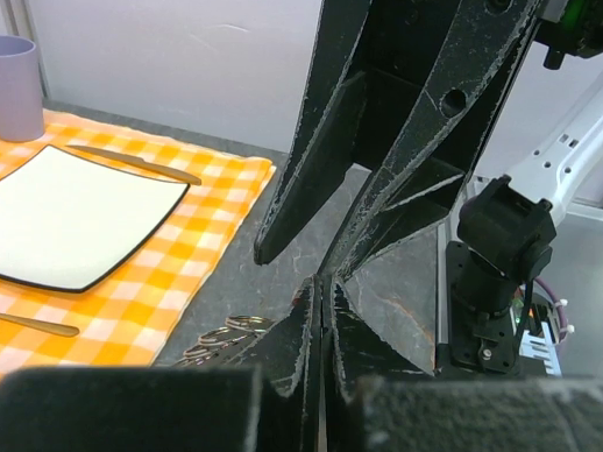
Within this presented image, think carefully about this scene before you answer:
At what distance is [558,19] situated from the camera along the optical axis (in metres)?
0.145

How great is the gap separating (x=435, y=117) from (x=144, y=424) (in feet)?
0.449

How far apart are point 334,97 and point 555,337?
1.507 feet

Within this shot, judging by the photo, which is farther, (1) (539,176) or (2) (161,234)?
(2) (161,234)

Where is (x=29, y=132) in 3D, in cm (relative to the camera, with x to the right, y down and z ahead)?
(-39.3, -13.6, 68.0)

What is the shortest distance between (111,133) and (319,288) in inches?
26.66

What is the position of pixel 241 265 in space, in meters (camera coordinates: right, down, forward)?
(-0.068, 0.045, 0.529)

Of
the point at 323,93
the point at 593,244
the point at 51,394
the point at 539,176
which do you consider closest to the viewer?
the point at 51,394

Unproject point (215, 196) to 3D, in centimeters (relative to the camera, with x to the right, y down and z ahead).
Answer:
(-11.4, -4.0, 62.1)

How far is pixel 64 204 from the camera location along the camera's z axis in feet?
1.829

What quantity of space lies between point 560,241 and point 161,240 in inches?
21.47

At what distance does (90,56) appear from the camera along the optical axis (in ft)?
2.564

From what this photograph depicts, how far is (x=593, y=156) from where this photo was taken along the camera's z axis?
402 millimetres

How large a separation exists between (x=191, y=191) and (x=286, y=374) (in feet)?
1.880

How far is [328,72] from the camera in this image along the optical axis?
16.2 centimetres

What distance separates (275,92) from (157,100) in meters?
0.213

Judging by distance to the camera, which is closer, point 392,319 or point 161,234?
point 392,319

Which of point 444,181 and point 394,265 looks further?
point 394,265

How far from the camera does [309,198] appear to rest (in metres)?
0.179

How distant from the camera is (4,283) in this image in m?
0.464

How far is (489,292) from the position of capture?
0.472m

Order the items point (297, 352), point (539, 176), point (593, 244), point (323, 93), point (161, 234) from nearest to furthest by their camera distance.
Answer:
point (297, 352) → point (323, 93) → point (539, 176) → point (161, 234) → point (593, 244)

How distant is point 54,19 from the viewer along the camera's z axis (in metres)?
0.759
